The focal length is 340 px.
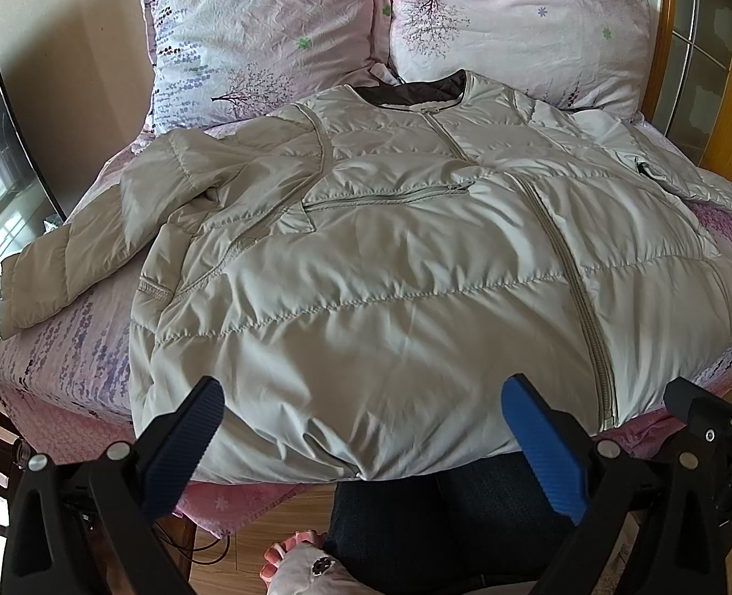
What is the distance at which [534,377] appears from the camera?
14.8cm

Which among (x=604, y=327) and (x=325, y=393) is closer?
(x=325, y=393)

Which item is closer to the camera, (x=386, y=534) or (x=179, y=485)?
(x=179, y=485)

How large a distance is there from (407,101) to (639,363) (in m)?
0.468

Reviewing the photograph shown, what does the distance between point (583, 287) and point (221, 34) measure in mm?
620

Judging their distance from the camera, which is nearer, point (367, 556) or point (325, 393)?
point (325, 393)

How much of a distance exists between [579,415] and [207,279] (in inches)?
9.66

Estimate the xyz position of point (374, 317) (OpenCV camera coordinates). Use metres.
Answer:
(0.004, 0.010, 0.176)

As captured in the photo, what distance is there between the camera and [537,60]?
0.409 metres

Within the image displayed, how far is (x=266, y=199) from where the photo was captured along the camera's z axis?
0.837 feet

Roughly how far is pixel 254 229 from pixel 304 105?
12.49 inches

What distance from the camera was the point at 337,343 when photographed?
0.168 meters

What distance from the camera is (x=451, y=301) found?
17.9 cm

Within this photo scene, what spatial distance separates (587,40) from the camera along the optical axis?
35.6 centimetres

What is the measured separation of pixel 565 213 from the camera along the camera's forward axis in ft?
0.680

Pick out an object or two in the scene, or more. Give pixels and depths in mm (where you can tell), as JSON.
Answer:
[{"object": "wooden-framed glass door", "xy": [716, 39]}, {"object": "large beige padded jacket", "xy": [365, 269], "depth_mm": 192}]

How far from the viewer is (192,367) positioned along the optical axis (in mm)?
169

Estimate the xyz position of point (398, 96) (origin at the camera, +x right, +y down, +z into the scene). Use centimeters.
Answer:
(5.1, -31.6, 46.0)
